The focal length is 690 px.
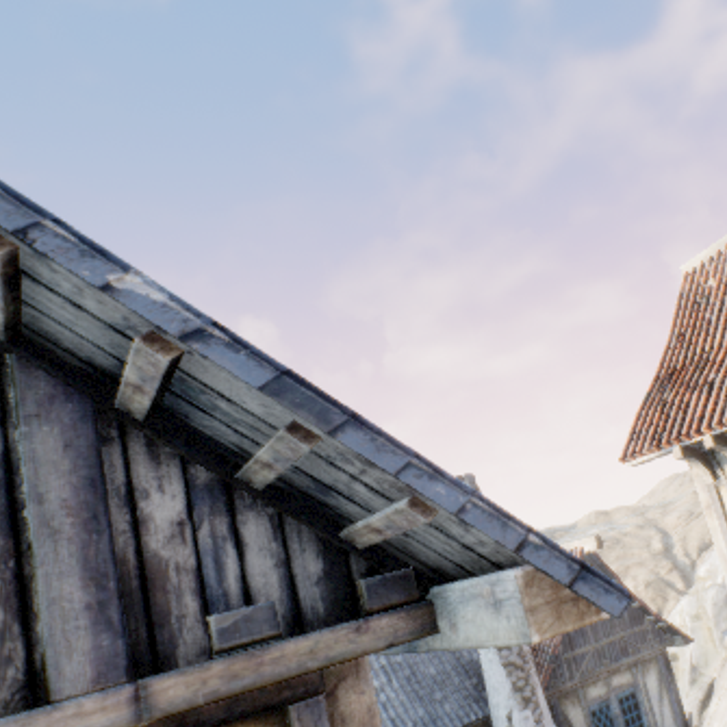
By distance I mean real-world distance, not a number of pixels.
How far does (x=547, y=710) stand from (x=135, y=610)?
1380 cm

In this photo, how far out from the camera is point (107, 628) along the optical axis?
2.29 meters

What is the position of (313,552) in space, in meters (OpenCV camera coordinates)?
(-0.17, 0.72, 2.65)

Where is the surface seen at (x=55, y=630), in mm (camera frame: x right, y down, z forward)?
(-909, 820, 2242)

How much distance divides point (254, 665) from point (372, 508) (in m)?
0.65

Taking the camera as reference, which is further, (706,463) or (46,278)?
(706,463)

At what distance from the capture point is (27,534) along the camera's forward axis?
92.7 inches

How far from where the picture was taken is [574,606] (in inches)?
87.7

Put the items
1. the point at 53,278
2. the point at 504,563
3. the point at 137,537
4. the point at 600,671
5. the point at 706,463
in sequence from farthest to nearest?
the point at 600,671
the point at 706,463
the point at 137,537
the point at 504,563
the point at 53,278

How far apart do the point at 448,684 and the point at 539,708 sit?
2.09 m

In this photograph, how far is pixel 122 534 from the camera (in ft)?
8.03

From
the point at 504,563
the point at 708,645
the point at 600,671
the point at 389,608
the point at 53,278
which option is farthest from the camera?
the point at 708,645

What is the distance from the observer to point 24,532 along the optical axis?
92.7 inches

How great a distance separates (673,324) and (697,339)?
3.36ft

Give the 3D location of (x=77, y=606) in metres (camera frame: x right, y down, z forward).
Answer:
(-0.86, 0.76, 2.29)

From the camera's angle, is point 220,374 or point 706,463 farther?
point 706,463

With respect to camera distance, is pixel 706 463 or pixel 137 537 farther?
pixel 706 463

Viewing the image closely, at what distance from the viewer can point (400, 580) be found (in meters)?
2.68

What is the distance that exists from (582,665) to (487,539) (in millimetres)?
14770

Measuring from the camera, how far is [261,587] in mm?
2536

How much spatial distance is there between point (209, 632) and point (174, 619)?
122mm

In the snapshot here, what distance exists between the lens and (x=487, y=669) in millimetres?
13976

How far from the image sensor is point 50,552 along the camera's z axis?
7.62 feet
